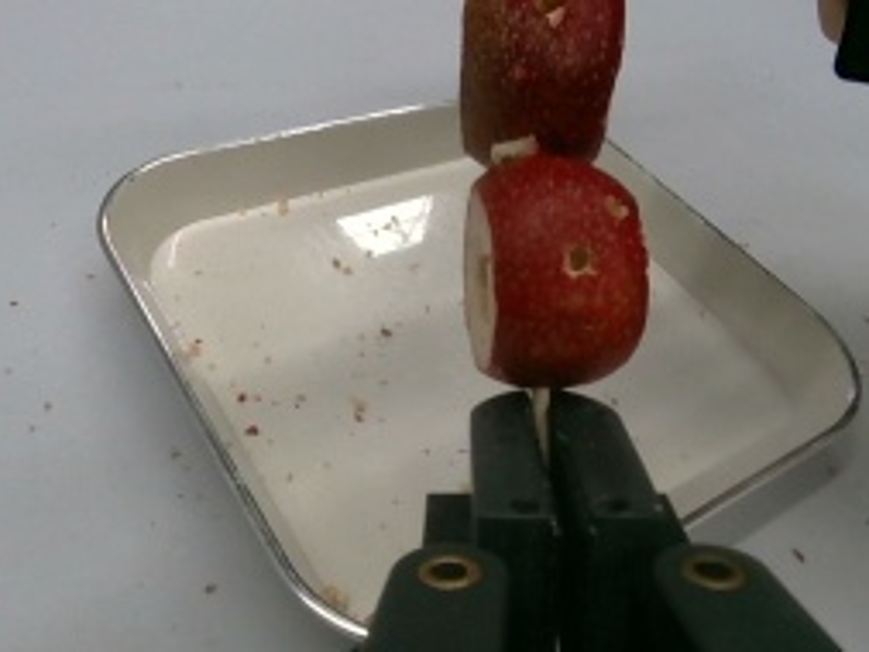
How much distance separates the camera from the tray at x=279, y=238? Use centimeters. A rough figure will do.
20 cm

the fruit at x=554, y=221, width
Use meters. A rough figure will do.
0.02 m

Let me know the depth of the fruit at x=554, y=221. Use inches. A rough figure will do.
3 in

